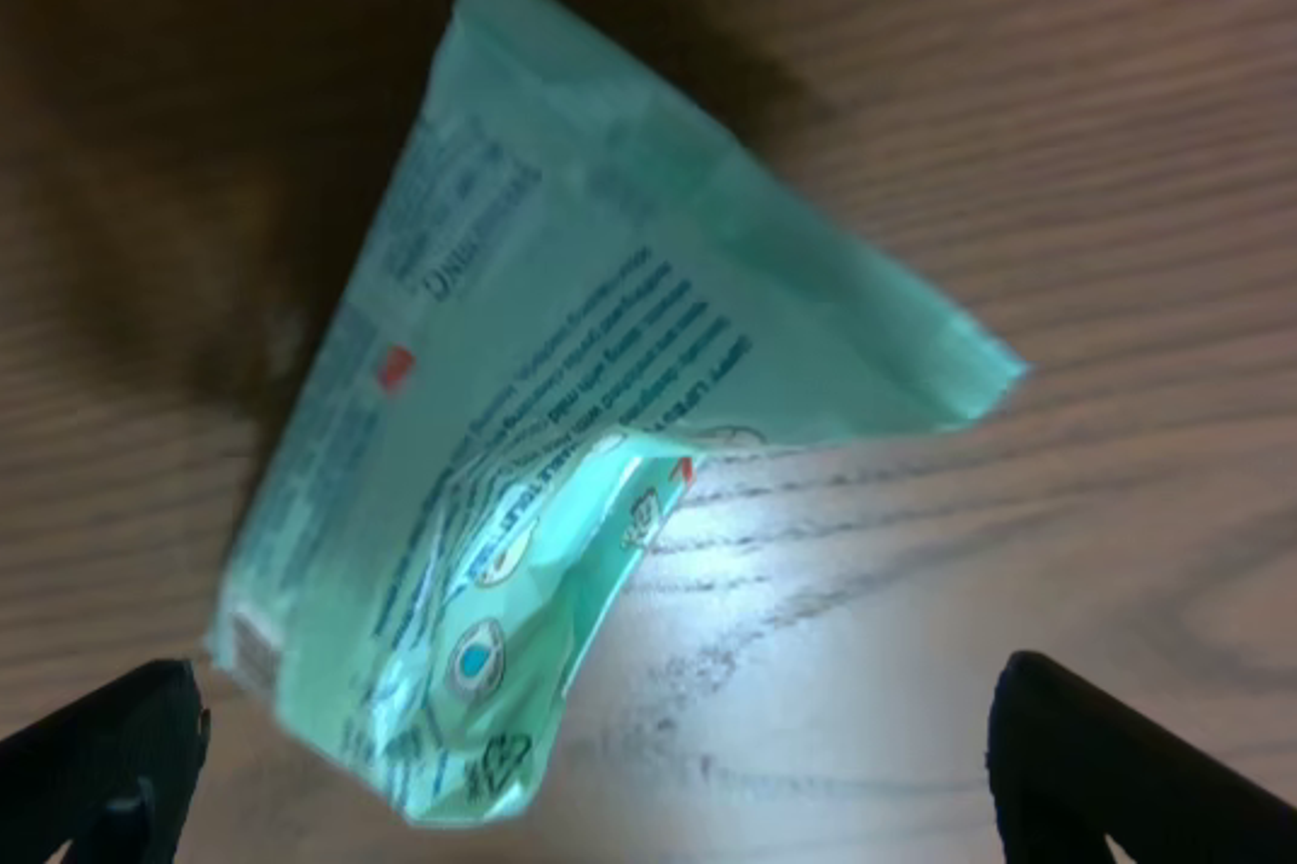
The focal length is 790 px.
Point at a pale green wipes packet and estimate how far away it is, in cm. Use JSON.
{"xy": [615, 315], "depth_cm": 9.2}
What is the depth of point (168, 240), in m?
0.12
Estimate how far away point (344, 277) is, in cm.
12.3
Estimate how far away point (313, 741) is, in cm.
11.2
